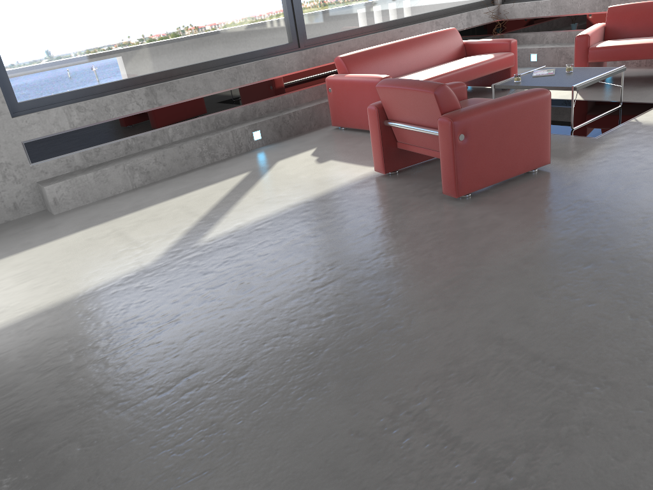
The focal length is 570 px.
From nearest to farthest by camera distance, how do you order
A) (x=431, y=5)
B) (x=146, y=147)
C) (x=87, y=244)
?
(x=87, y=244) < (x=146, y=147) < (x=431, y=5)

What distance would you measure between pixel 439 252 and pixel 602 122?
10.6ft

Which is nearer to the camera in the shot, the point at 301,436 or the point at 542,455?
the point at 542,455

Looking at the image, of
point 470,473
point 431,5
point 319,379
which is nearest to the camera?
point 470,473

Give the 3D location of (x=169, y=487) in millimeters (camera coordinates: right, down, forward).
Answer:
(-604, 933, 2180)

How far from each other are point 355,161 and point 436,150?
131 centimetres

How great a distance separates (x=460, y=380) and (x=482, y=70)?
18.8 feet

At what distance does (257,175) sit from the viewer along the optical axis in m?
5.93

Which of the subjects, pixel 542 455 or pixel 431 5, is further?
pixel 431 5

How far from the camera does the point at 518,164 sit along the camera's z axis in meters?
4.55

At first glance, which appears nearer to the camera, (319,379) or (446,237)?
(319,379)

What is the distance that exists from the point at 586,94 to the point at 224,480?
21.7ft

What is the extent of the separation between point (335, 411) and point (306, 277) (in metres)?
1.30

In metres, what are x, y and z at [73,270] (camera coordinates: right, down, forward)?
(-1.93, 0.20, 4.31)

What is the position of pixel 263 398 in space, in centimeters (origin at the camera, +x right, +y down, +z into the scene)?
(-29, 70, 258)

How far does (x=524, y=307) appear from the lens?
2934 millimetres

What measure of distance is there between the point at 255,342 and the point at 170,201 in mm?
2948

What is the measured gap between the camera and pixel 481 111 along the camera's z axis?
4.22m

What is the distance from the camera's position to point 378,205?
4598 millimetres

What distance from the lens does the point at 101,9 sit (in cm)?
599

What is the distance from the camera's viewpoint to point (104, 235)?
195 inches

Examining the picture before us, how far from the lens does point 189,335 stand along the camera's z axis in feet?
10.4

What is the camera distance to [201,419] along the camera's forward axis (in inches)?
99.0
